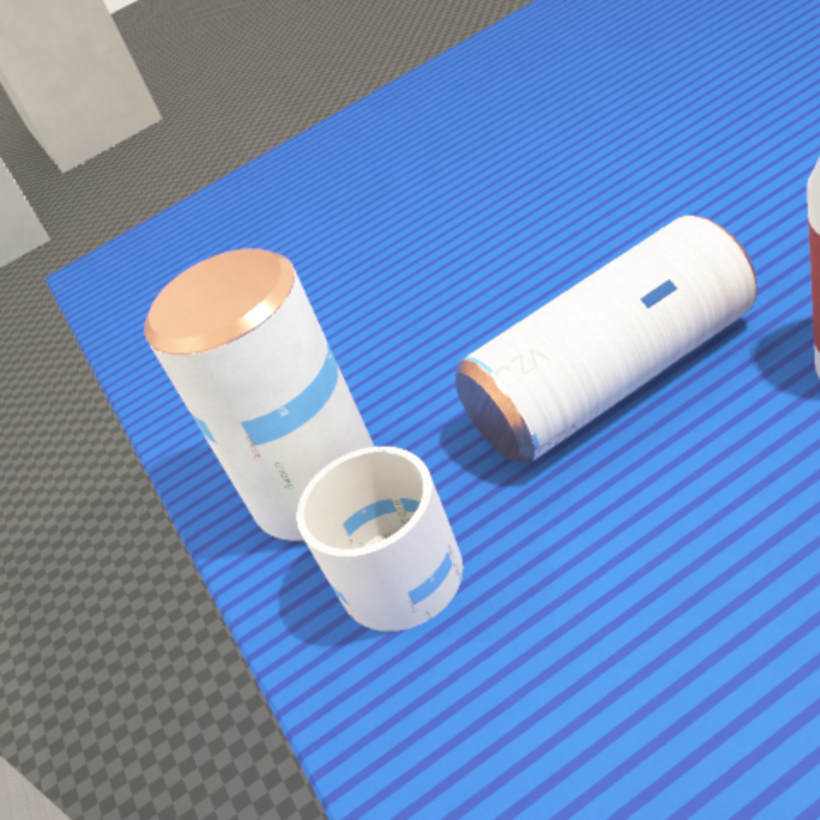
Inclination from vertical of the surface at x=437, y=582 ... 1 deg
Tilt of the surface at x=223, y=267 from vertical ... 90 deg
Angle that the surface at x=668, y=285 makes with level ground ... 38 deg
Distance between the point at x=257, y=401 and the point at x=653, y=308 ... 7 in
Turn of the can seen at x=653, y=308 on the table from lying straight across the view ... 32 deg
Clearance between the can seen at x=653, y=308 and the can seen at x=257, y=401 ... 2 in
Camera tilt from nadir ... 50 deg
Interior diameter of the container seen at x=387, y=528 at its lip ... 2 in
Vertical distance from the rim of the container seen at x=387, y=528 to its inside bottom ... 2 in
